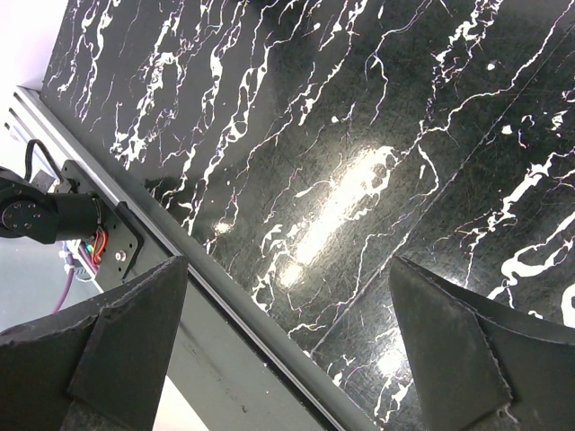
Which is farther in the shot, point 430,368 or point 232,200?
point 232,200

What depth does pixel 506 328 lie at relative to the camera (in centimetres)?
7.4

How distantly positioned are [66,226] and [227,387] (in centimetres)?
27.6

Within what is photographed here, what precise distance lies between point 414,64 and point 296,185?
0.474ft

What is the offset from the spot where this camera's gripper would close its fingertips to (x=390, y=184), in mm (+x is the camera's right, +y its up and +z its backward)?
(85, 49, -146)

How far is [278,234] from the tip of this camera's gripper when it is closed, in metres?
0.201

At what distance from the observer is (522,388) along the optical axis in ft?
0.208

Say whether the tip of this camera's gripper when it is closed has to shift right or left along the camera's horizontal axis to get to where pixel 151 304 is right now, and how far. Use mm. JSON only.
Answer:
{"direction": "left", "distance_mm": 43}

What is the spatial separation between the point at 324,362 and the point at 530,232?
0.669 feet

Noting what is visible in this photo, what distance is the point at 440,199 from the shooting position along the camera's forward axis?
0.276m

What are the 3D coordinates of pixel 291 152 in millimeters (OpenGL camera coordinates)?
(0, 65, -340)

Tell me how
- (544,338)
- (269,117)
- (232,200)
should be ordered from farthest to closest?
(232,200) → (269,117) → (544,338)

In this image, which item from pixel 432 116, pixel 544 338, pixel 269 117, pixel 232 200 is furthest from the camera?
pixel 232 200

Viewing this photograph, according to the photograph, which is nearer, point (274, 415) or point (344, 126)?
point (344, 126)

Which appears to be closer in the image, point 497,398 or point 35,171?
point 497,398

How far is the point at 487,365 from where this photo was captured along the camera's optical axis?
0.075 meters

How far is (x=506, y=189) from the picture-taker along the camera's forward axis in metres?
0.254

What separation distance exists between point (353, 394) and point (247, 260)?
0.163 meters

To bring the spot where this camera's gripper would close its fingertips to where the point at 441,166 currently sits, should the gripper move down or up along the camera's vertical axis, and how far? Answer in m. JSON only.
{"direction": "up", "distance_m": 0.061}

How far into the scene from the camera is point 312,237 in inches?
13.05

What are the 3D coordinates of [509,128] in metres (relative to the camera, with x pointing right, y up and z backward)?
(0.158, 0.066, -0.252)

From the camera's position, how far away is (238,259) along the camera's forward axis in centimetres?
37.5

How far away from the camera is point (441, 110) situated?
0.898ft

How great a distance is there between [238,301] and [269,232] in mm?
87

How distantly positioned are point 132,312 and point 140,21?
0.460 meters

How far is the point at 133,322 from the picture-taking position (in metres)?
0.100

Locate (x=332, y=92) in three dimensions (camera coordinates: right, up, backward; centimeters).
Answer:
(3.8, 11.4, -31.8)
